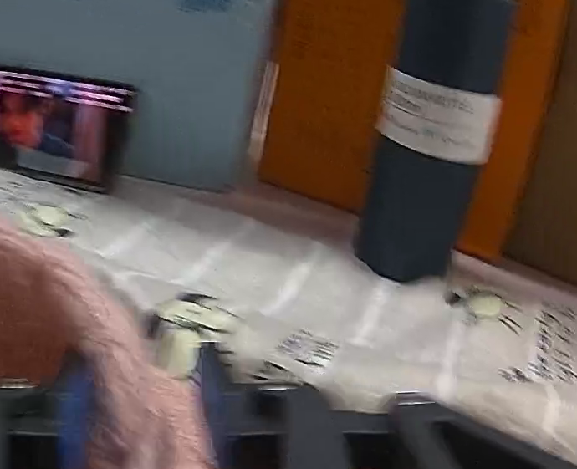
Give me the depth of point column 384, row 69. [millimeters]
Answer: I'd say 405 mm.
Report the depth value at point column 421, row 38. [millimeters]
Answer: It's roughly 321 mm from the lens.
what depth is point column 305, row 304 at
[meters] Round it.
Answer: 0.31 m or so.
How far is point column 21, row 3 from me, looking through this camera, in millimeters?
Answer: 379 mm, roughly.
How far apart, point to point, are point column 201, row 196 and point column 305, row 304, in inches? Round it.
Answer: I get 5 in.
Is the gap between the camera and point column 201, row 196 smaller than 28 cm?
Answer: No.
